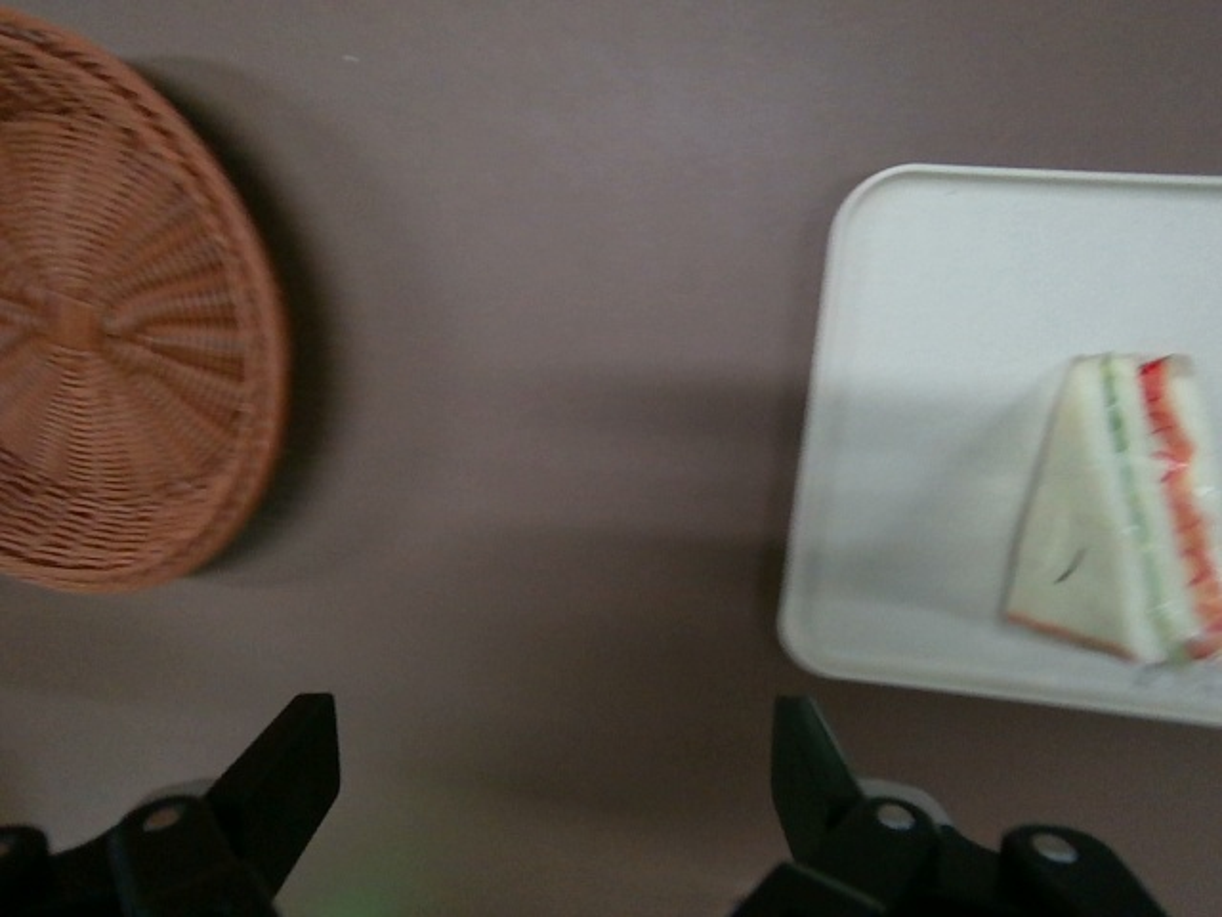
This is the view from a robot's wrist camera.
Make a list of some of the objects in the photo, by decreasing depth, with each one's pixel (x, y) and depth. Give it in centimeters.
brown wicker basket: [144, 362], 41.3 cm
white plastic tray: [955, 304], 35.2 cm
wrapped triangle sandwich: [1117, 545], 34.5 cm

